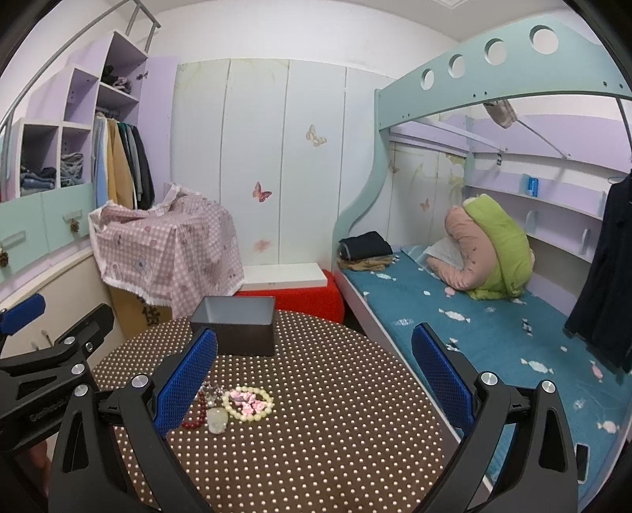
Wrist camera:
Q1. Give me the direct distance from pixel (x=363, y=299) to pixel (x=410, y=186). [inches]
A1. Roughly 40.3 inches.

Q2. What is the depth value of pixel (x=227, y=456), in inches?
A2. I'd estimate 8.3 inches.

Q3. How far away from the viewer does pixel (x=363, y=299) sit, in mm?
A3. It's roughly 1244 millimeters from the lens.

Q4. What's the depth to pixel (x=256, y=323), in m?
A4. Maybe 0.375 meters.

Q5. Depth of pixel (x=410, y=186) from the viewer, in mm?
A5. Its depth is about 1699 millimeters.

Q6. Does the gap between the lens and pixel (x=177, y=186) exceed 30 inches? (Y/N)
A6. Y

